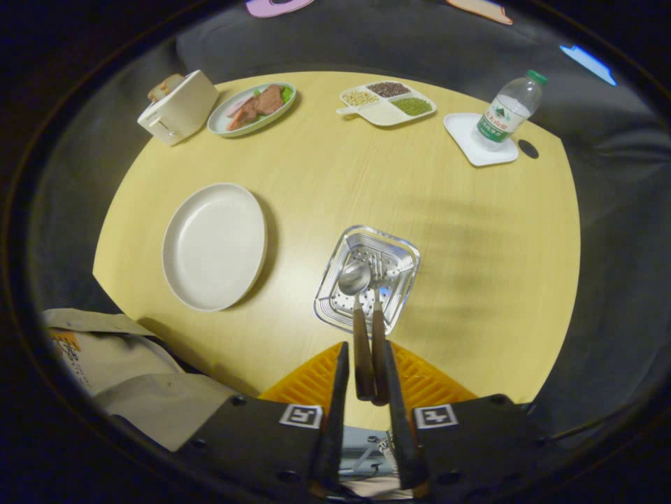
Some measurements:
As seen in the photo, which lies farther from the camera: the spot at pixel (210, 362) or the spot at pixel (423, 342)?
the spot at pixel (210, 362)
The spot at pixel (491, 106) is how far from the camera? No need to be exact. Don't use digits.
twenty-one centimetres
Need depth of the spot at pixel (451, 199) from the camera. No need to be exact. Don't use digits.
thirty centimetres
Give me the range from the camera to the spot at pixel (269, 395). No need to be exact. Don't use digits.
eight centimetres
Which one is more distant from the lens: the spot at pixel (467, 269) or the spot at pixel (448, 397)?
the spot at pixel (467, 269)
